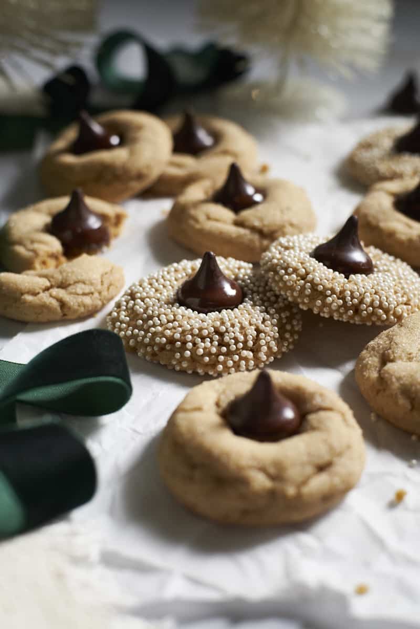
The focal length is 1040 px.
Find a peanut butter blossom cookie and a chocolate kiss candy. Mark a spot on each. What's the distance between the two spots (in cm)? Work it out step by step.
Peanut butter blossom cookie: pixel (262, 448), depth ≈ 29.0 cm
Chocolate kiss candy: pixel (263, 412), depth ≈ 29.5 cm
Gap in the image plane ≈ 1.0 cm
Depth gap = 29.5 - 29.0 = 0.5 cm
Straight-line distance = √(gap in the image plane² + depth gap²) = √(1.0² + 0.5²) = 1.1 cm
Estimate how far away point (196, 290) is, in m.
0.35
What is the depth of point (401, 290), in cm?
35.3
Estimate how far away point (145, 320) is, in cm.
34.9
